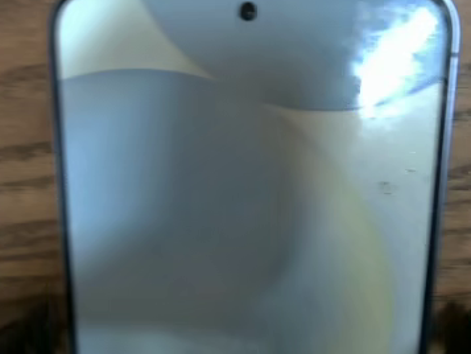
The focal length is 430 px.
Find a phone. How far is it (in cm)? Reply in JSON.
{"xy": [255, 93], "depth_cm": 8.5}
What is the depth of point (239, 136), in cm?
8.7
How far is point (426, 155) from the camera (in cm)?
8.6
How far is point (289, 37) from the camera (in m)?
0.082
